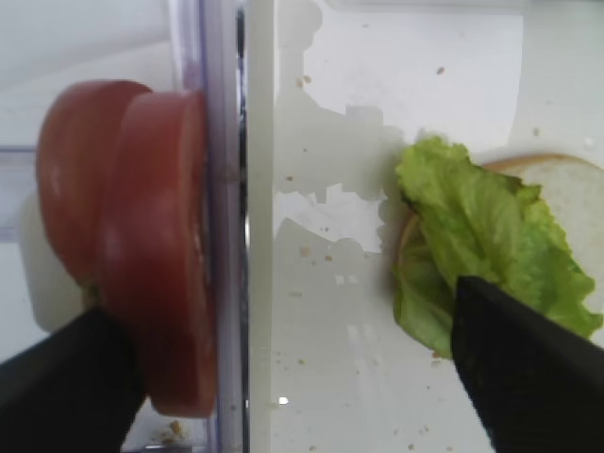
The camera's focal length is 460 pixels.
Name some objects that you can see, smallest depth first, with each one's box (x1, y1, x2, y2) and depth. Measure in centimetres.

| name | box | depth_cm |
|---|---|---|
| red tomato slice | [99, 92, 216, 416] | 9.3 |
| red tomato slice | [37, 81, 150, 284] | 10.0 |
| green lettuce leaf | [394, 137, 603, 357] | 14.5 |
| round bread slice | [397, 154, 604, 312] | 16.3 |

